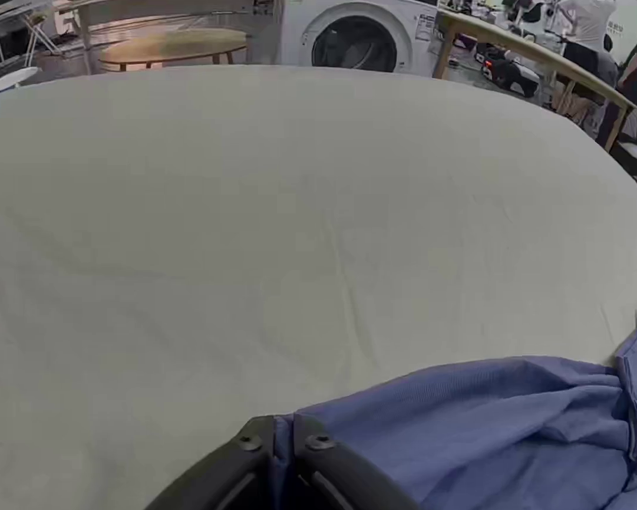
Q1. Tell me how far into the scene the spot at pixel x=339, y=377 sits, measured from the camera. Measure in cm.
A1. About 22.9 cm from the camera.

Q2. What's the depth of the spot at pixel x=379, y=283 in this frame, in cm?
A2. Roughly 29.3 cm from the viewpoint.

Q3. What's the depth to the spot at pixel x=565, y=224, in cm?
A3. Somewhere near 43.0 cm.

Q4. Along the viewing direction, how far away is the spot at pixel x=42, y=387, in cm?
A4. 17.4 cm or so.

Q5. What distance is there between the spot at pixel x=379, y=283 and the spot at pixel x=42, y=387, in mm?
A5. My estimate is 288 mm.

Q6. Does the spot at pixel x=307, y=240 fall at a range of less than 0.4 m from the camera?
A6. Yes

